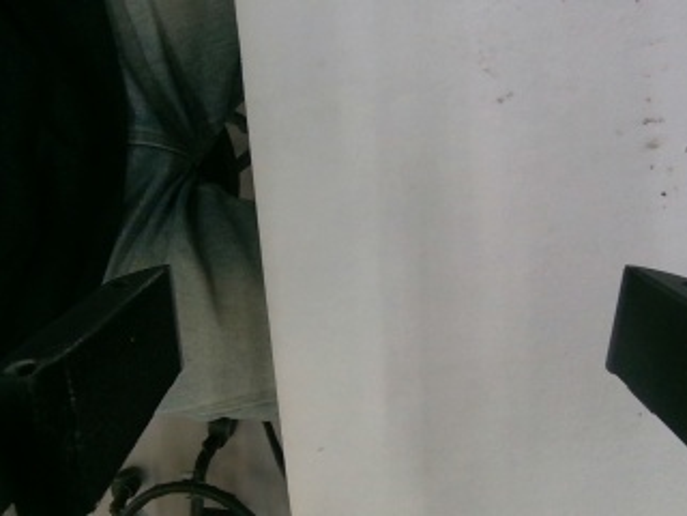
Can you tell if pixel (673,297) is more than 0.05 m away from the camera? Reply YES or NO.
YES.
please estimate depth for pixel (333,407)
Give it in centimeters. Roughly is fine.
23 cm.
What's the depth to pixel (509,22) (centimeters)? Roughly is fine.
21 cm.
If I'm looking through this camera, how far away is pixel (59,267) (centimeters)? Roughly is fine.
32 cm.
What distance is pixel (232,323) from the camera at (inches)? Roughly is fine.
14 in.
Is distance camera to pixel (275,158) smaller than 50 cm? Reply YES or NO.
YES.
